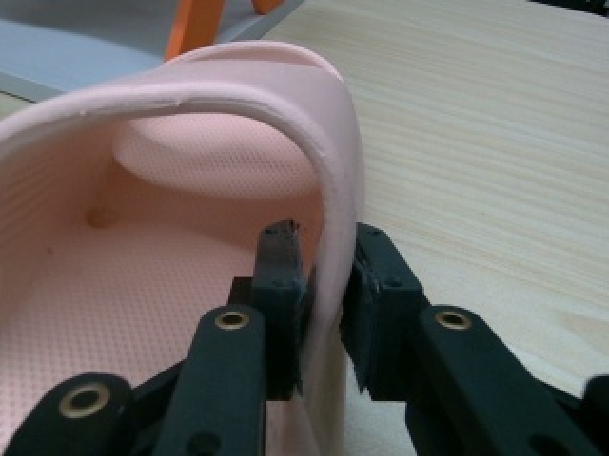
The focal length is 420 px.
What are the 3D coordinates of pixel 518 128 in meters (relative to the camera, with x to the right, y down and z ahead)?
(0.117, -0.055, 0.232)

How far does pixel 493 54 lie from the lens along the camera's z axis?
11.58 inches

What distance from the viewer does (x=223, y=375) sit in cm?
5.5

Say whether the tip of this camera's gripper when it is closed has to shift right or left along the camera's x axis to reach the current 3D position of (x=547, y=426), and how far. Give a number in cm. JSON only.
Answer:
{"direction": "right", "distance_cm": 2.5}

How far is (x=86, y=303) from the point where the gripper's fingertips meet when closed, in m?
0.068

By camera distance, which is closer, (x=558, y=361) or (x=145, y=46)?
(x=558, y=361)

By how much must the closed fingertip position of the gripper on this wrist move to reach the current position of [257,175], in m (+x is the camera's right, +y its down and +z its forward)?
(-0.022, -0.028, 0.055)

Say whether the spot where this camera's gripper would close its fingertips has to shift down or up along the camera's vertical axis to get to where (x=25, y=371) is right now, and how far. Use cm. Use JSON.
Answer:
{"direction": "down", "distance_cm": 2.8}

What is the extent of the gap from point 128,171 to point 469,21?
0.299 metres

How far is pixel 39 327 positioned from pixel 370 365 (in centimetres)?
8.7

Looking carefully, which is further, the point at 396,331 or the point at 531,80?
the point at 531,80

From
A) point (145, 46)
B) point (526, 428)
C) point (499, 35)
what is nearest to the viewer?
point (526, 428)

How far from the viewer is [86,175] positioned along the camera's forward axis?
13.9 centimetres

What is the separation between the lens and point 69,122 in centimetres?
7.0

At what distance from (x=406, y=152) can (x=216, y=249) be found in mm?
107

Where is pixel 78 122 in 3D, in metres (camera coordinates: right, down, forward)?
(-0.040, -0.019, 0.070)

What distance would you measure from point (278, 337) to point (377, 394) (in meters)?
0.021

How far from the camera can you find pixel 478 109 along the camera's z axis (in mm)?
241

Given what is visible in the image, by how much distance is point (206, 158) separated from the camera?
0.166m

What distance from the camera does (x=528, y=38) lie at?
12.57 inches

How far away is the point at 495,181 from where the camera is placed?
197mm

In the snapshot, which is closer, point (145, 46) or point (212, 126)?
point (212, 126)

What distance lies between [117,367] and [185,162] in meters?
0.089

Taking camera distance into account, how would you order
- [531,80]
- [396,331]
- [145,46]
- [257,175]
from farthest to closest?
[531,80] > [145,46] > [257,175] > [396,331]

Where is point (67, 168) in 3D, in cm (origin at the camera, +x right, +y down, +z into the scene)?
(-6.9, -1.7, 11.6)

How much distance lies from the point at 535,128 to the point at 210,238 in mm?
189

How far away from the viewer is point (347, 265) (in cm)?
7.9
